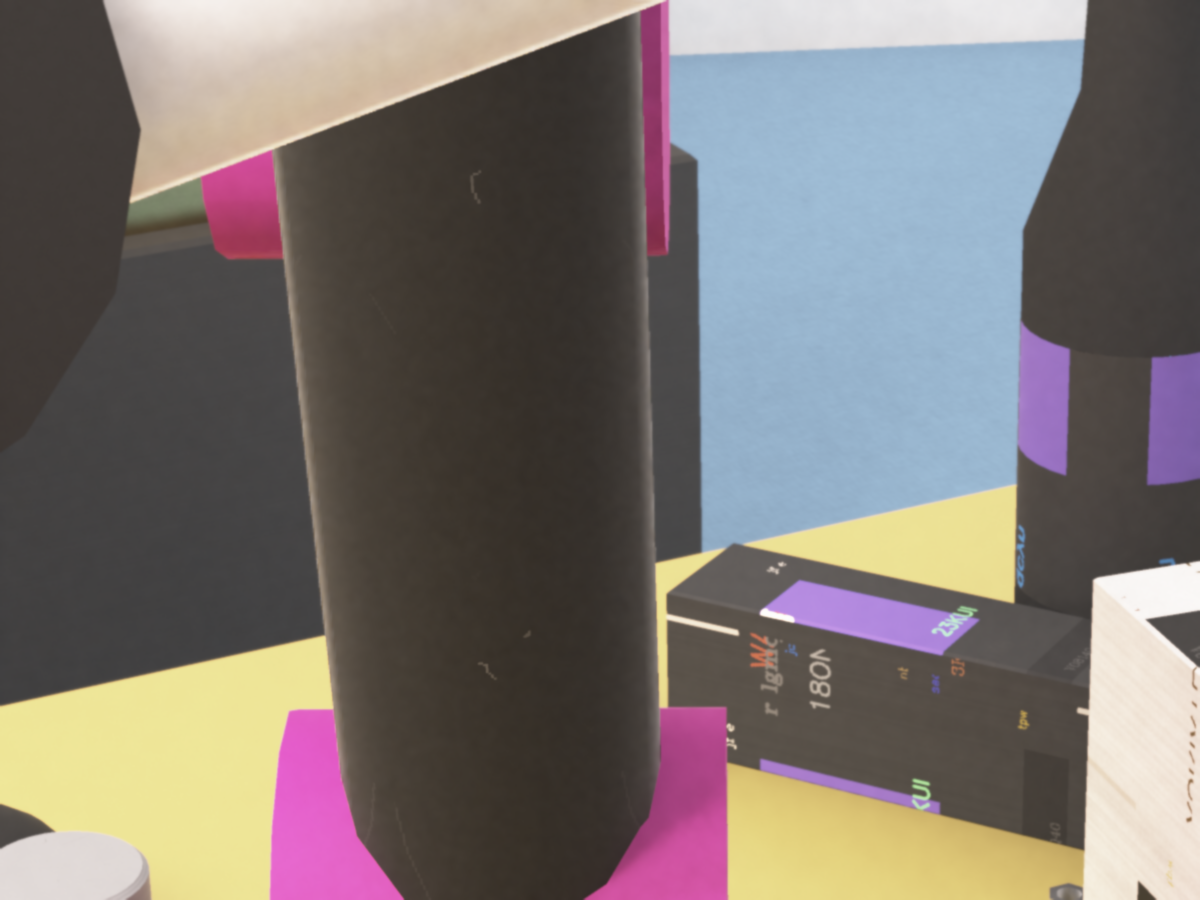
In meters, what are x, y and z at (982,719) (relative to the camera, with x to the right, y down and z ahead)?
(0.098, 0.069, 0.960)

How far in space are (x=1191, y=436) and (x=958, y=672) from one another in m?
0.088

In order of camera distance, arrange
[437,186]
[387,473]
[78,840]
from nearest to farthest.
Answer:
[437,186]
[387,473]
[78,840]

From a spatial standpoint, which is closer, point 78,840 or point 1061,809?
point 78,840

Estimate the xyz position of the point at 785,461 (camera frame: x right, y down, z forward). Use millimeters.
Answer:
(157, 10, 3176)

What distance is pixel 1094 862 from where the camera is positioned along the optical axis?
899mm

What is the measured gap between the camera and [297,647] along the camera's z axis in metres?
1.081

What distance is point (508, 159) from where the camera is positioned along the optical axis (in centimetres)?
48.8

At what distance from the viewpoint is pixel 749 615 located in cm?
98.7

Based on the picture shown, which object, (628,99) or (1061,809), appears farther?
(1061,809)

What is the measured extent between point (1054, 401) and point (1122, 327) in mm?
30

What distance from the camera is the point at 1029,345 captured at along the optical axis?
0.984 metres

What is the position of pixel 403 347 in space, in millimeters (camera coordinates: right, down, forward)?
(-27, -14, 509)

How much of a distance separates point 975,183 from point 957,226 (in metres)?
0.138

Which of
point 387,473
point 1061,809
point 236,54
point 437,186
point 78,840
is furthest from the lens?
point 1061,809

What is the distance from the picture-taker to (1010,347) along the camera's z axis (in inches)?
134.46

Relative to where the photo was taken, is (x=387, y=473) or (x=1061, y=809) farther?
(x=1061, y=809)

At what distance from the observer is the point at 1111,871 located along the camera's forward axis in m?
0.890

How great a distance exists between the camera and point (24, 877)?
0.790 m

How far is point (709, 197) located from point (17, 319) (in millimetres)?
3512

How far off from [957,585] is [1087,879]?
217 millimetres

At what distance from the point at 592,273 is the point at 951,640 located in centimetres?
47.2

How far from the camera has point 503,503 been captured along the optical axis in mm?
527
